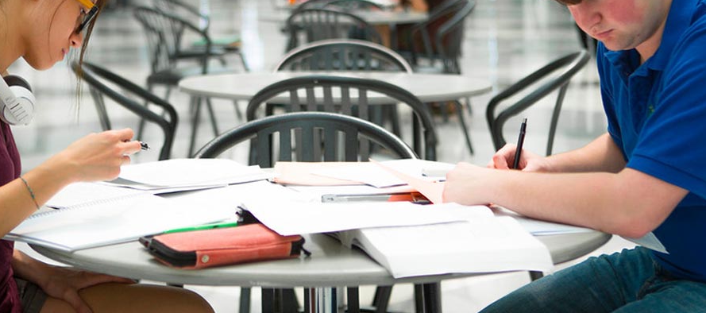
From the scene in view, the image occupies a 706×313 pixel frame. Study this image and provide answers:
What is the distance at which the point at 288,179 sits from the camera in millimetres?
2014

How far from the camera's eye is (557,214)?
1.71 m

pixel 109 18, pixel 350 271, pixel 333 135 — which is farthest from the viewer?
pixel 109 18

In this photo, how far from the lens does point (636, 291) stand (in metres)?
1.96

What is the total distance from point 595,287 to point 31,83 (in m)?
8.37

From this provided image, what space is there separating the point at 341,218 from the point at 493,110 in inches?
83.5

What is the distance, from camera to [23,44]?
1.87 meters

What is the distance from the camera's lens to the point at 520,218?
1.78 m

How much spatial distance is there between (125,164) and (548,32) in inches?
481

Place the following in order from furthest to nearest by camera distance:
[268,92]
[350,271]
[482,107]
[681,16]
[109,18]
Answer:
[109,18], [482,107], [268,92], [681,16], [350,271]

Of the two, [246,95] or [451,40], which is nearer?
[246,95]

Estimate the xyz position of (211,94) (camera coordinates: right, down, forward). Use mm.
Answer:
(-446, -197, 3751)

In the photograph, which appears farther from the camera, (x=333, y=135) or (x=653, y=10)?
(x=333, y=135)

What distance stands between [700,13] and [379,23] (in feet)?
16.9

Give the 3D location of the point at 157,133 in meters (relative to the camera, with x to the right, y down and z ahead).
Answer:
(-1.17, -0.14, 7.11)

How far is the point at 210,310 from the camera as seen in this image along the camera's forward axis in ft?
6.54

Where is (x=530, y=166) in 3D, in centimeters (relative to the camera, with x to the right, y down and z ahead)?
(31, 2, 207)

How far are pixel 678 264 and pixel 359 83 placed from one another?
157 cm

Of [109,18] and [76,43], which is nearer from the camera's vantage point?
[76,43]

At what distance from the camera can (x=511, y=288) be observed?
3892 mm

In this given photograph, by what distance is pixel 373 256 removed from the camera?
1.55 m

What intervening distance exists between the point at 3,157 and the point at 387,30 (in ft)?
19.5

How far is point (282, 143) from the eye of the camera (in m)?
2.61
